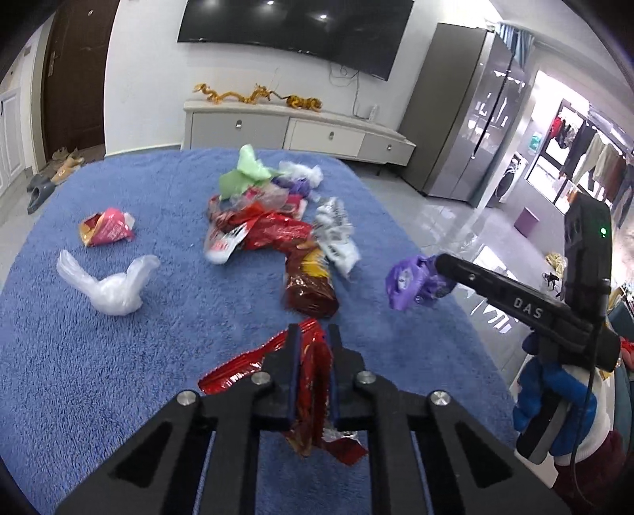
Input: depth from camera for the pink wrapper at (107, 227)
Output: 188mm
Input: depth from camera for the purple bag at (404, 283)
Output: 189mm
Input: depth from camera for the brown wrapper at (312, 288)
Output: 197mm
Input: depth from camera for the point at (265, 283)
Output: 227mm
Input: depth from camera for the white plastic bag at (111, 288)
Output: 142mm
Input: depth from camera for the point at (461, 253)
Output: 1405mm
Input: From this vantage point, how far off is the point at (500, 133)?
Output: 1624mm
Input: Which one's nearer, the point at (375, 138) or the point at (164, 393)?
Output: the point at (164, 393)
